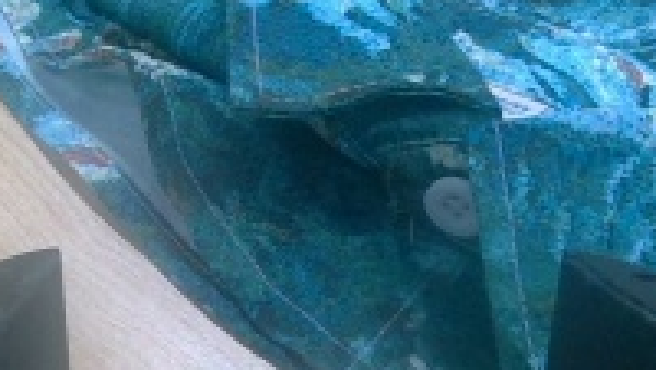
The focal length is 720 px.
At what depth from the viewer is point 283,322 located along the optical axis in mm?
131

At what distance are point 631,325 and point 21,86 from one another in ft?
0.46

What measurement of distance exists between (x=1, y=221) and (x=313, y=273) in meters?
0.07

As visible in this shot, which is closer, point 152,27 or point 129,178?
point 129,178

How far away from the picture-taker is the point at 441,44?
14.9cm

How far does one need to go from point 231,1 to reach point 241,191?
0.138ft

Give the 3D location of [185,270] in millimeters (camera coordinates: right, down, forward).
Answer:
(-28, 17, 138)

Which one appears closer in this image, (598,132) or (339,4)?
(598,132)

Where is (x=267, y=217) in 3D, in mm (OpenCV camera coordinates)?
(-13, 7, 145)

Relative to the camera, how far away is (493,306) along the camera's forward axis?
0.12 meters

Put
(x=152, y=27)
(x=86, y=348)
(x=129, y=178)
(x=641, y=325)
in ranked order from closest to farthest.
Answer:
(x=641, y=325), (x=86, y=348), (x=129, y=178), (x=152, y=27)

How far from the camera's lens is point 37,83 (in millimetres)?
165

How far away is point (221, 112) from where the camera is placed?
14.6cm

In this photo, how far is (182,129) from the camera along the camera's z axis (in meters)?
0.14

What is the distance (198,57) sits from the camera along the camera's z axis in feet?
0.54

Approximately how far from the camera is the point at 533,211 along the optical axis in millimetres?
124

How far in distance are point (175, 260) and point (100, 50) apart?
54 mm

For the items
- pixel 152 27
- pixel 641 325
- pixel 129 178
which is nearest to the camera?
pixel 641 325

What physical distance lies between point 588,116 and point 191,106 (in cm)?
7.3

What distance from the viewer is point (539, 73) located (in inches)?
6.62

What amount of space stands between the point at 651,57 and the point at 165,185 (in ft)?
0.40

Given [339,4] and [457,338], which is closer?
[457,338]

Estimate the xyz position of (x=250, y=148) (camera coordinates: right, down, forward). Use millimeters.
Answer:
(-16, -7, 146)
